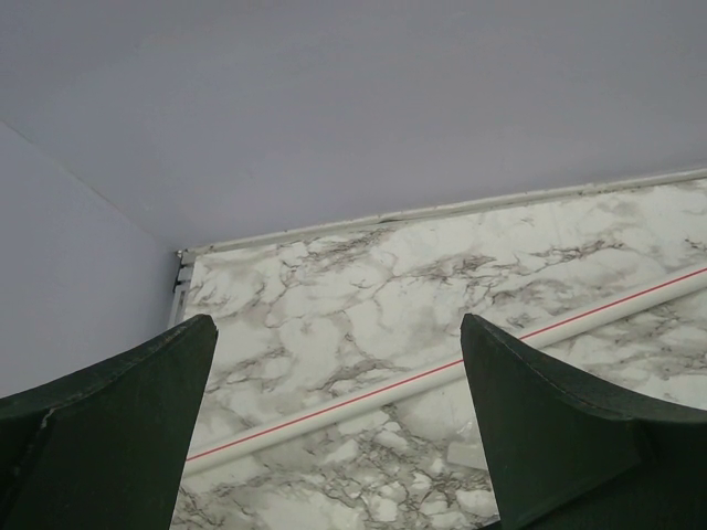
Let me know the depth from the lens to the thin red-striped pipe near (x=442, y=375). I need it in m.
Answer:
0.467 metres.
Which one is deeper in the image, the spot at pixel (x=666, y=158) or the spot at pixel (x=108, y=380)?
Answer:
The spot at pixel (x=666, y=158).
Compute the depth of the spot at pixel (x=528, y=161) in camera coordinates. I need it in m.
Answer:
0.518 metres.
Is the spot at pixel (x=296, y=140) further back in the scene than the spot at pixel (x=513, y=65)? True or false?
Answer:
True.
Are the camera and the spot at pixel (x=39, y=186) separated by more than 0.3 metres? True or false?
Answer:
True.
